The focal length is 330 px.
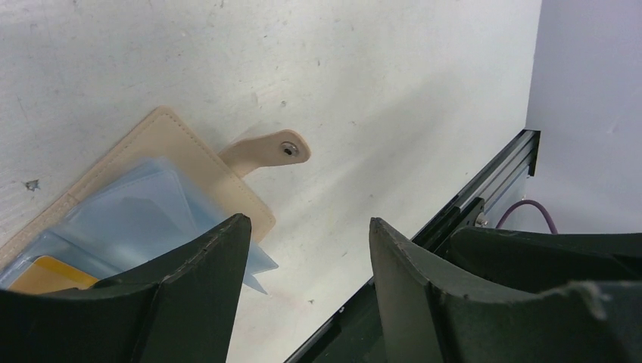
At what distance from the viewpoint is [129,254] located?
164mm

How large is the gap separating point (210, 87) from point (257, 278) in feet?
0.442

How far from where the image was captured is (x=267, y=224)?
0.222 m

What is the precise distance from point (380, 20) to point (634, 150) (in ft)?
1.551

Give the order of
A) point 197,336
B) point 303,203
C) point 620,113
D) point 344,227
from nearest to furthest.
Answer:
1. point 197,336
2. point 303,203
3. point 344,227
4. point 620,113

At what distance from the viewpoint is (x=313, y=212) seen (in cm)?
25.4

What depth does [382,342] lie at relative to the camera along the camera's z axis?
15.58 inches

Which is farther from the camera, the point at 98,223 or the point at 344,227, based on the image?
the point at 344,227

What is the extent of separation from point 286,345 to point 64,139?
226 millimetres

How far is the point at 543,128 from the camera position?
542mm

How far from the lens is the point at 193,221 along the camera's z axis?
0.588 feet

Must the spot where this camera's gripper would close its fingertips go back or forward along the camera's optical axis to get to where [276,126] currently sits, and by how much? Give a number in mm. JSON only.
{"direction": "forward", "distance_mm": 60}

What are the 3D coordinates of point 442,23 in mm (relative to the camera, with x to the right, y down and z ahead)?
(113, -149, 298)

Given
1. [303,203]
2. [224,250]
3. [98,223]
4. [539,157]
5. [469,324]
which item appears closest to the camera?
[469,324]

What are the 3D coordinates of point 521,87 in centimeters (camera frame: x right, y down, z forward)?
(29.5, -14.3, 47.3)

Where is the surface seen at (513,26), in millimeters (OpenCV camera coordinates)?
(239, -196, 398)

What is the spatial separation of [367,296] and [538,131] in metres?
0.435

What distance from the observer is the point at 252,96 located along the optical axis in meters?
0.192

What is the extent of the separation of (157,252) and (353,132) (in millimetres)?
162

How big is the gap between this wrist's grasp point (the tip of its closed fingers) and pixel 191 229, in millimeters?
73

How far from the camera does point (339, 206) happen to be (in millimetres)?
274

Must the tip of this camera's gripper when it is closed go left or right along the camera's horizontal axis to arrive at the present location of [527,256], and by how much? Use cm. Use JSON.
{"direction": "right", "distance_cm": 10.3}

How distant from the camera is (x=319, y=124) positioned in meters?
0.233

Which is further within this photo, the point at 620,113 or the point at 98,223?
the point at 620,113

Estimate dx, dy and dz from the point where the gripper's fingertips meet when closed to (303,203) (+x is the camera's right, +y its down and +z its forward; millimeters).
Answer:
(-7, -3, 95)

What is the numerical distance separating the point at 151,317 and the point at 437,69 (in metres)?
0.321

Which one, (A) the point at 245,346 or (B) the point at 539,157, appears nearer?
(A) the point at 245,346
